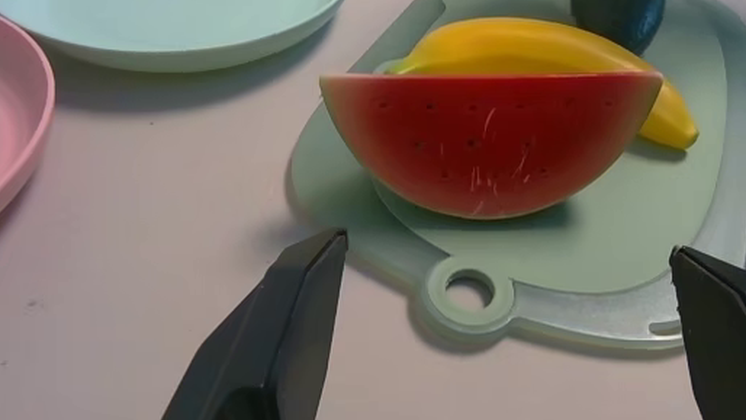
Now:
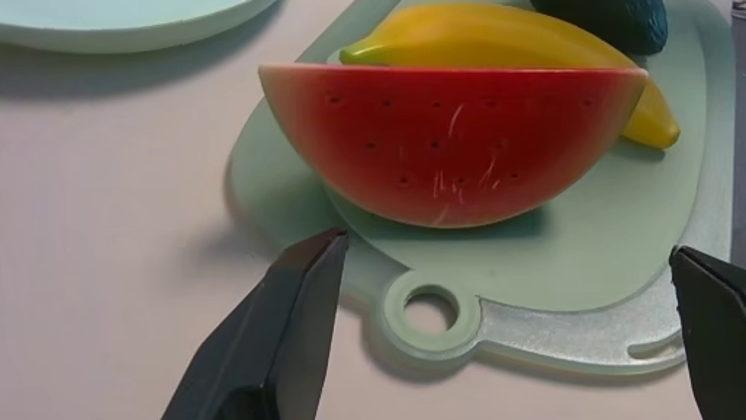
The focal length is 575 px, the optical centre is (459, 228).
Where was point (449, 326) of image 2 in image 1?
[485, 304]
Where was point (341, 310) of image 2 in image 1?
[390, 291]
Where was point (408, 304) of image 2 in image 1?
[449, 286]
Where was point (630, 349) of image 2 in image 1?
[651, 327]
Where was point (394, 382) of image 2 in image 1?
[437, 353]
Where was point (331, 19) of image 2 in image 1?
[375, 37]
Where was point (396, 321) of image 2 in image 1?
[439, 300]
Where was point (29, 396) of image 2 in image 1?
[130, 358]
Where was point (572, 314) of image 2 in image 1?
[597, 295]
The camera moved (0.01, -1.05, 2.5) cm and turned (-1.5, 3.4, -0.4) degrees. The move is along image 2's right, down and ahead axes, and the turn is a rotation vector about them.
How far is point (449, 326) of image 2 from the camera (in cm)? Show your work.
Same point in image 1: (485, 304)
Lens distortion: small
With the camera's turn undone = (485, 304) rotated by (1.5, -3.4, 0.4) degrees = (450, 289)
Parallax in y = 289 - 326 = -37 px
Pixels from centre = 289 - 228 = 61 px
Depth = (focal length · move down - pixels from centre · move ahead) / parallax = (575 · (-1.05) - 61 · 2.5) / (-37) = (-603.75 - 152.5) / (-37) = -756.25 / (-37) = 20.4 cm
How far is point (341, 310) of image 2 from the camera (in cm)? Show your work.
Same point in image 1: (390, 291)
Lens distortion: small
With the camera's turn undone = (390, 291) rotated by (1.5, -3.4, 0.4) degrees = (355, 276)
Parallax in y = 276 - 310 = -34 px
Pixels from centre = 276 - 228 = 48 px
Depth = (focal length · move down - pixels from centre · move ahead) / parallax = (575 · (-1.05) - 48 · 2.5) / (-34) = (-603.75 - 120) / (-34) = -723.75 / (-34) = 21.3 cm
